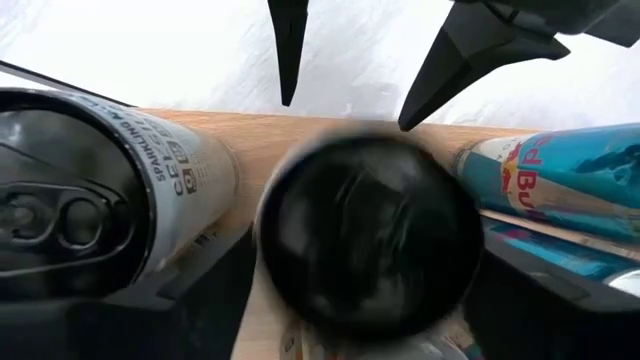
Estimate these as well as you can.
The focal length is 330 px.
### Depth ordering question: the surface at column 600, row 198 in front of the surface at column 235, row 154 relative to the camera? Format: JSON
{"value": true}

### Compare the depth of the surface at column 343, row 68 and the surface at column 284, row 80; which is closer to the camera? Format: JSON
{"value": "surface at column 284, row 80"}

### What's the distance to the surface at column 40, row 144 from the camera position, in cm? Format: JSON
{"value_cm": 6.8}

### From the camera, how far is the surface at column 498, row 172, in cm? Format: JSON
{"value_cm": 19.1}

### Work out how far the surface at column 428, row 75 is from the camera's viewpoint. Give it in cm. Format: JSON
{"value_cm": 16.8}

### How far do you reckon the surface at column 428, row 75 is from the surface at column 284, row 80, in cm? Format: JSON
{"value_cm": 7.5}

